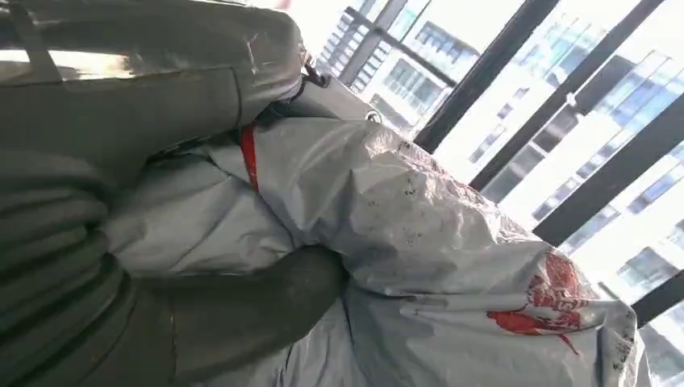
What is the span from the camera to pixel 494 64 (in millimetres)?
2342

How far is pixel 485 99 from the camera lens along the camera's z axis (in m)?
2.428

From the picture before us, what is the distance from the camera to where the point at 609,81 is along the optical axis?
1.920m

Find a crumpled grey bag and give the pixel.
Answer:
(419, 242)

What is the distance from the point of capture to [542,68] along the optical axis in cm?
219.3

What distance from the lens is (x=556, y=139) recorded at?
2.091m

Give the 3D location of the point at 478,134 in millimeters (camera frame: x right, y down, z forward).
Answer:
(930, -428, 2434)

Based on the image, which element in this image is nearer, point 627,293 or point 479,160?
point 627,293

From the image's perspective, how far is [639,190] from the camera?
1.760 m

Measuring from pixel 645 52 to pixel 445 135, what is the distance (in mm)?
1182

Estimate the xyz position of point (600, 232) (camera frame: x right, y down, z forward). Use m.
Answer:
(1.374, 0.206, 1.851)

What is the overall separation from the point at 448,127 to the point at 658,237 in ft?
4.497

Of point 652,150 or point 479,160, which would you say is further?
point 479,160

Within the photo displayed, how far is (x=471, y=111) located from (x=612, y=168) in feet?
3.185

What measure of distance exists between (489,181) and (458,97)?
648mm

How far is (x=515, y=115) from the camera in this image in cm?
227.5

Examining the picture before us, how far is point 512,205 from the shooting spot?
2200 mm
